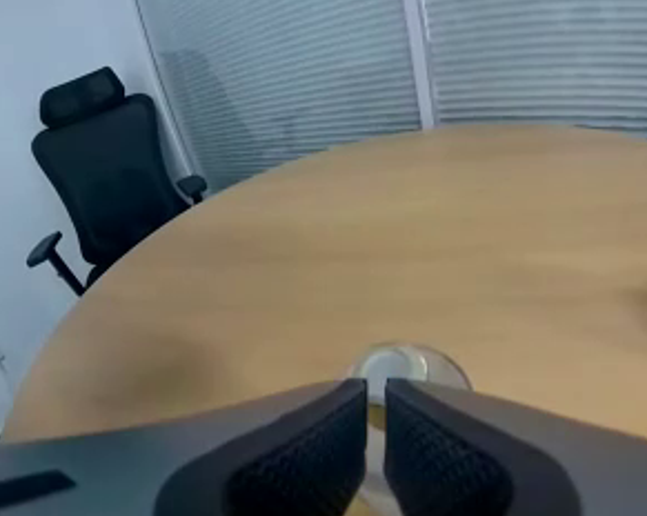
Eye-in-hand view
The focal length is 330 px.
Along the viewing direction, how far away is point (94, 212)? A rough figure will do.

Approximately 48 in

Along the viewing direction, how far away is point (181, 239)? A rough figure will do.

Approximately 21 in

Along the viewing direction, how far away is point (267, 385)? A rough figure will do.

Approximately 10 in

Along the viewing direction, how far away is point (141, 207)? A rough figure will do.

Approximately 51 in

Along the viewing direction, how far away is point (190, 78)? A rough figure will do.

Approximately 44 in

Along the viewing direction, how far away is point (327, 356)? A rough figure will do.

Approximately 10 in

